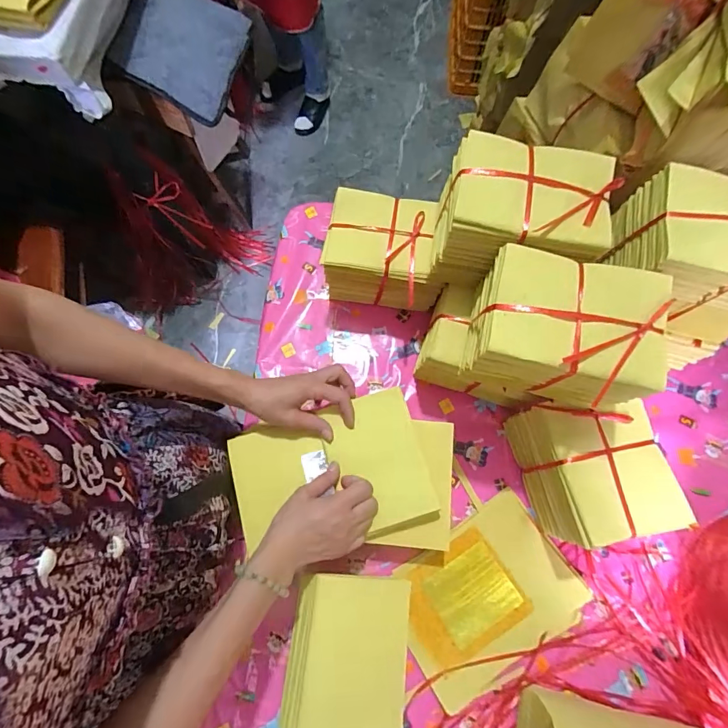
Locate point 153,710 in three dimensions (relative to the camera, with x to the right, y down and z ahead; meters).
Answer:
(-0.163, 0.268, 0.316)

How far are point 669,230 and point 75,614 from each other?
55.4 cm

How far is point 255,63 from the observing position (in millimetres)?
1623

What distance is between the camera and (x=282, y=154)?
1650mm

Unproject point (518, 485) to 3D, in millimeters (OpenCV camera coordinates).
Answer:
(223, 175, 589)

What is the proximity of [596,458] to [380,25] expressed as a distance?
6.977 ft

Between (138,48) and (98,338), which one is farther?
(138,48)

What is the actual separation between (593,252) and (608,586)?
0.445 metres

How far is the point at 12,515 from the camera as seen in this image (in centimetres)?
19.2

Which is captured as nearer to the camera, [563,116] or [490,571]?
[490,571]

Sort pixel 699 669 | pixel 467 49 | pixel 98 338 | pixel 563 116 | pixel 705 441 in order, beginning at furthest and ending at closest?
pixel 467 49, pixel 563 116, pixel 705 441, pixel 699 669, pixel 98 338

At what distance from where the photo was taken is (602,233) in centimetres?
40.9

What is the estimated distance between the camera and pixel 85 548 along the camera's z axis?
0.234 meters

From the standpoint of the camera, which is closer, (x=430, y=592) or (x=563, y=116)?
(x=430, y=592)

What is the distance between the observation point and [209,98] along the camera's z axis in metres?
1.000

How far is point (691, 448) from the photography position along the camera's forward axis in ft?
1.984

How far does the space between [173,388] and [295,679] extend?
13.66 inches

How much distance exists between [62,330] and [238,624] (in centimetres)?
31.2

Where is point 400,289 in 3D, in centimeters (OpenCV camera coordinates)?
(5.2, -10.5, 57.7)

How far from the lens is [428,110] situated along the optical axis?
160.9 centimetres

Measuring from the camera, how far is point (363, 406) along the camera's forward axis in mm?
528

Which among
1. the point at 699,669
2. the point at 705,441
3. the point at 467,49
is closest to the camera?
the point at 699,669

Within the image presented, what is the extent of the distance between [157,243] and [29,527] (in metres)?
1.267
